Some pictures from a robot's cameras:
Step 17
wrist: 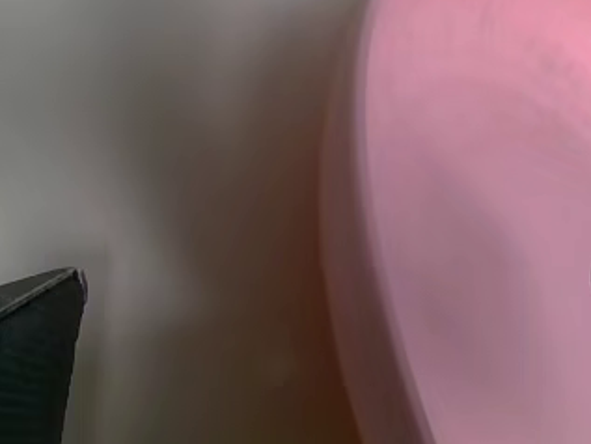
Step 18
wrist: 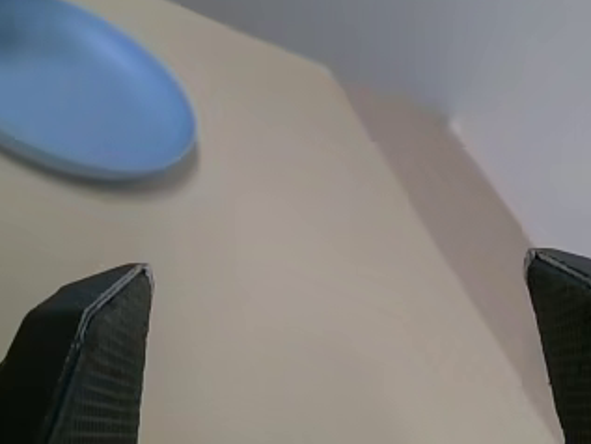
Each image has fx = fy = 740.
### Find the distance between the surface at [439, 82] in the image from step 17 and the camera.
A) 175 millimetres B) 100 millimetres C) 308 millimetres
A)

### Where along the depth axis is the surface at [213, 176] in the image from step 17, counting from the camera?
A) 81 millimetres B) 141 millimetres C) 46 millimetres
B)

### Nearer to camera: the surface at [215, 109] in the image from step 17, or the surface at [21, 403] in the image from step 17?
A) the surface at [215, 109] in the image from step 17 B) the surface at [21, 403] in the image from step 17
B)

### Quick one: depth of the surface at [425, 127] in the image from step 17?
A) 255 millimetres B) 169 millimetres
B)

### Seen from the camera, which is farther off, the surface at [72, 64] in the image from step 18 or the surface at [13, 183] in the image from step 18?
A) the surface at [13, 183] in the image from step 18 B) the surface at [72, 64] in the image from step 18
B)

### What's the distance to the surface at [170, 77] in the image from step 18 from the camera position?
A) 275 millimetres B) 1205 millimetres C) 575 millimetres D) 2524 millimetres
C)

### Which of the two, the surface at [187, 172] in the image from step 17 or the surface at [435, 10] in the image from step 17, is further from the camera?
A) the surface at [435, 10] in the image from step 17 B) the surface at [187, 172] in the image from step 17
A)

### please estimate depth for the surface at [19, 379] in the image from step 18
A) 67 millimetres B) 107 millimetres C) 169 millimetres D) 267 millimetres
A)

